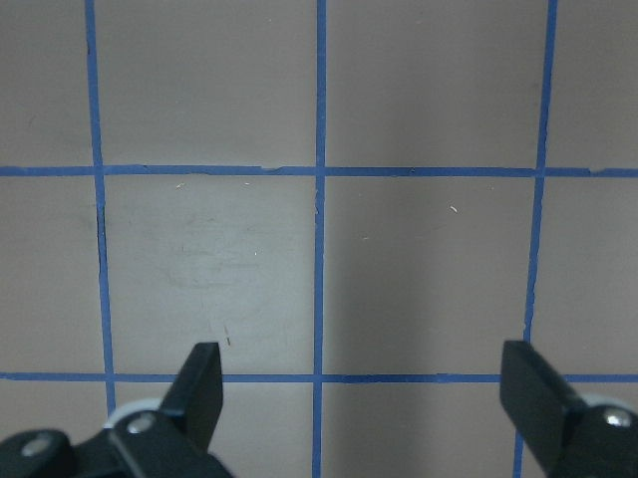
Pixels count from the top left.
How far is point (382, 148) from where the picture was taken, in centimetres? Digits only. 50.4
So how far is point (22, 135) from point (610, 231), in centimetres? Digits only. 65.3
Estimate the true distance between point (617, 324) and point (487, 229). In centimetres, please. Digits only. 19.1
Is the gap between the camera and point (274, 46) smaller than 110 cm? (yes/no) yes
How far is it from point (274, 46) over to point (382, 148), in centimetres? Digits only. 15.6
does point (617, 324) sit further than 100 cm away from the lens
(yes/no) no
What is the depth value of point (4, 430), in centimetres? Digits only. 54.7
